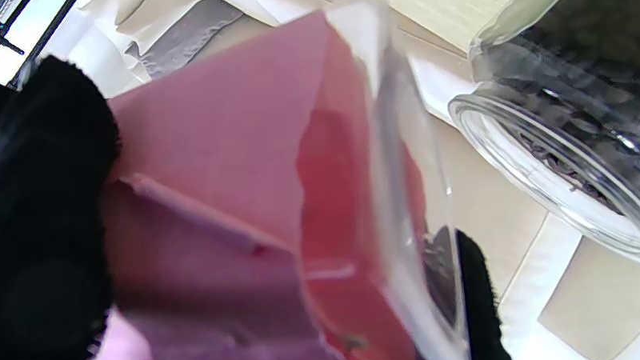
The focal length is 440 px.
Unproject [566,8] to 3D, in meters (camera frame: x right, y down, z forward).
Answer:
(0.078, -0.056, 0.165)

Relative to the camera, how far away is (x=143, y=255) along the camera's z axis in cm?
7.1

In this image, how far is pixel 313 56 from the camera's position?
7.9cm

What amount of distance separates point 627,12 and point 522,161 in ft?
0.216

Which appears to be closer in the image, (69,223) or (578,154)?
(69,223)

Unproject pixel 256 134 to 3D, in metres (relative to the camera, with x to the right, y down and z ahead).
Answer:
(-0.011, -0.008, 0.075)

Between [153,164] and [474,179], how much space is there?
1.612 feet

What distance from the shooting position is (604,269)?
1.537 ft

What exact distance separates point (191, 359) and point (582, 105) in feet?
0.481

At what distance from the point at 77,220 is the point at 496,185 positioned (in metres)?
0.509

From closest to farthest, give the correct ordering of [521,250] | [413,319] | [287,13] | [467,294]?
1. [413,319]
2. [467,294]
3. [521,250]
4. [287,13]

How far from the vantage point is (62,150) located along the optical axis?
61 millimetres

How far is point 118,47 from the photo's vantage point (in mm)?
921

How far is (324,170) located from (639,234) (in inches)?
6.07

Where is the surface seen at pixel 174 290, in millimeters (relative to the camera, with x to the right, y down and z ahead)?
(-24, 18, 69)

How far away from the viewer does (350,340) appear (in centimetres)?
7.3

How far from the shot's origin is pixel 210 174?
0.238ft

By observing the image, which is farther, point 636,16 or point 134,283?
point 636,16

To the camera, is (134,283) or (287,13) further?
(287,13)

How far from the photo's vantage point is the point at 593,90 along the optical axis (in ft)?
0.514

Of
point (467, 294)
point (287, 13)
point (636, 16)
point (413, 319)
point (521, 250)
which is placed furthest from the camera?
point (287, 13)

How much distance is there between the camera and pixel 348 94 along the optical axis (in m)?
0.077
